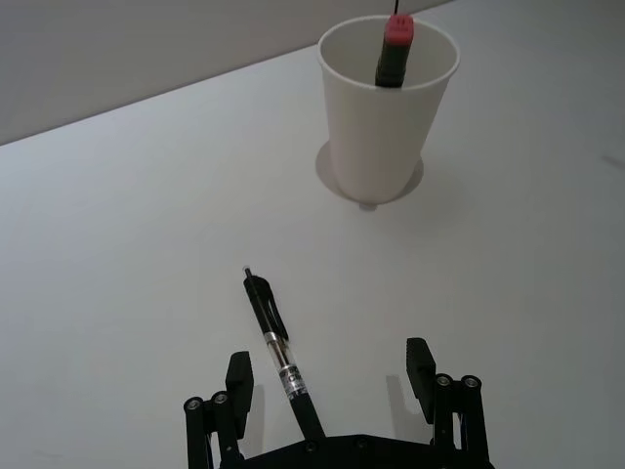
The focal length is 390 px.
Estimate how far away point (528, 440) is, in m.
0.215
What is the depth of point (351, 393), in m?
0.225
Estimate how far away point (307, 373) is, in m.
0.230
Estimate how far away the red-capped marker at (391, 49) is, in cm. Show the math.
Physical span: about 1.2 cm
Edges: (382, 48), (407, 53)
Apparent span = sqrt((407 - 382)^2 + (53 - 48)^2) = 25 px
Distance from the camera = focal length * physical span / apparent span = 390 * 1.2 / 25 = 18.7 cm
